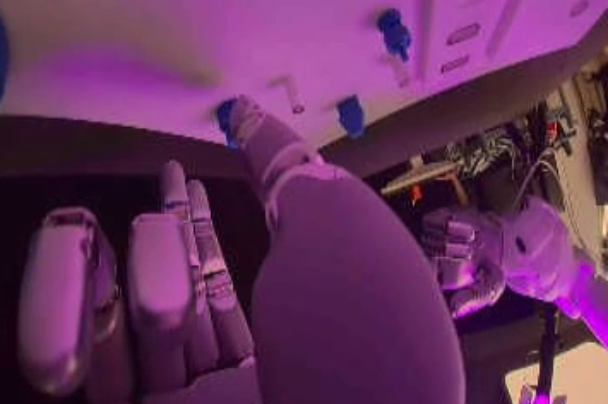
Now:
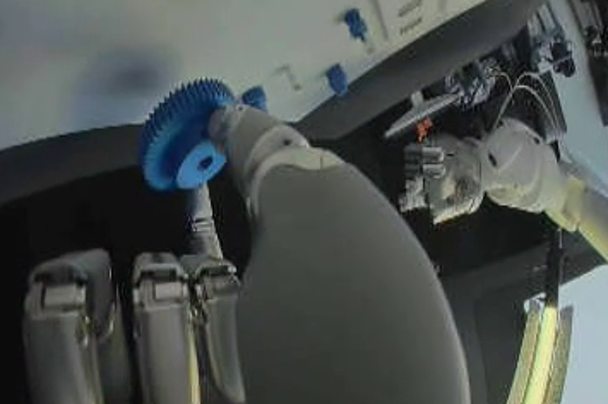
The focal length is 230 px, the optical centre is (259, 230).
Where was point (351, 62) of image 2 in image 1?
[373, 97]
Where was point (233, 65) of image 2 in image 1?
[203, 51]
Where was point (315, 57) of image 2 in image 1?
[329, 77]
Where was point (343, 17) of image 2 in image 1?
[376, 19]
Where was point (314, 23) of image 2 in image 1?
[337, 12]
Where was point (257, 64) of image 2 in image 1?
[243, 59]
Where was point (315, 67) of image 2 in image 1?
[326, 93]
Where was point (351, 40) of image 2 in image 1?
[382, 59]
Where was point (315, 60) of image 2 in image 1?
[328, 82]
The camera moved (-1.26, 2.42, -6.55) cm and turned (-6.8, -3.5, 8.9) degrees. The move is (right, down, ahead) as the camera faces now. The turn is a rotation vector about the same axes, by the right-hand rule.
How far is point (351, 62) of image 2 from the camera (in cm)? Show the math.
In image 1: (373, 97)
Lens distortion: too large to triangulate
Depth ≈ 22.3 cm
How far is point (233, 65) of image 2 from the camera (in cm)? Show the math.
In image 1: (203, 51)
Lens distortion: too large to triangulate
Depth ≈ 15.1 cm
